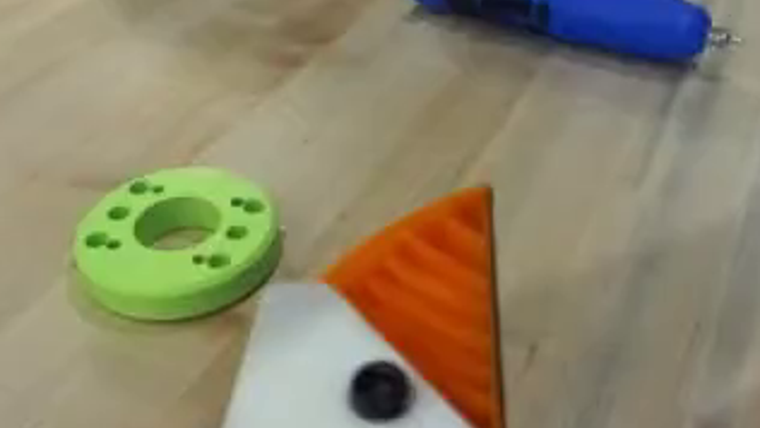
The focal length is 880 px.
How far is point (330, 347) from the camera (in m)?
0.14
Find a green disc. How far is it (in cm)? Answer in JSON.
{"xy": [176, 241], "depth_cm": 41.6}
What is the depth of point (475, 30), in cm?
60.7
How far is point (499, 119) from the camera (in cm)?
52.0
